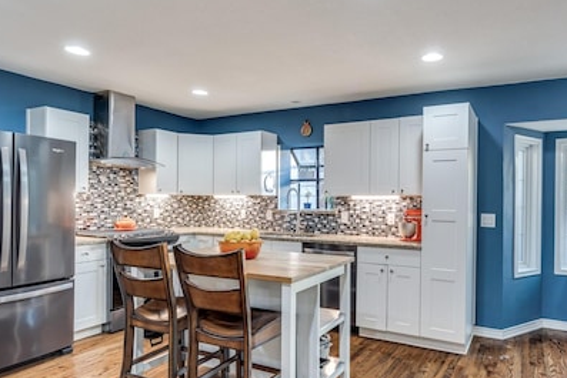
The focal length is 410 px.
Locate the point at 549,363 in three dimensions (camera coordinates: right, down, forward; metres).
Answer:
(2.18, 1.43, 3.11)

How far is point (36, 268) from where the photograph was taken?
346cm

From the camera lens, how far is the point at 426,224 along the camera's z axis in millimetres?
3629

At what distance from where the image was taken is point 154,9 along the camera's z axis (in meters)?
2.64

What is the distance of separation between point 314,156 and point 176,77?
1821 mm

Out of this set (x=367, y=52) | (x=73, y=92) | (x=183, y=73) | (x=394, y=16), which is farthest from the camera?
(x=73, y=92)

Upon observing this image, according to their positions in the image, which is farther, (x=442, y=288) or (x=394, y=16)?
(x=442, y=288)

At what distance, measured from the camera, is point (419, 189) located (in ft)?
13.1

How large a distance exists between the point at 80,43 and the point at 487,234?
383 centimetres

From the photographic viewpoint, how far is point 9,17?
2.90 m

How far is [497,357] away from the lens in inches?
130

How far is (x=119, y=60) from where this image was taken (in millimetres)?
3640

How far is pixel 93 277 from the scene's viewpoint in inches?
161

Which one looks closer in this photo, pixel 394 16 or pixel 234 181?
pixel 394 16

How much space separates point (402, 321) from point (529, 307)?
1.44 m

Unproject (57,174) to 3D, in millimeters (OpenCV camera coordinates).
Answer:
(-1797, -110, 3604)

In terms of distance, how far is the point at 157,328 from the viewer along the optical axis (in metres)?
2.45

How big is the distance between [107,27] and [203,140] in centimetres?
263

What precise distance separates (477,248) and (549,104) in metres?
1.50

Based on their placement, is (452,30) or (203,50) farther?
(203,50)

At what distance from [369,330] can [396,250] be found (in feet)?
2.82

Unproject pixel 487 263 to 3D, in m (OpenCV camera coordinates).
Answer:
(2.00, 0.73, 3.80)

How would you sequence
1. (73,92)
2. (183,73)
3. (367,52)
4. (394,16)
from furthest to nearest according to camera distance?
(73,92) → (183,73) → (367,52) → (394,16)
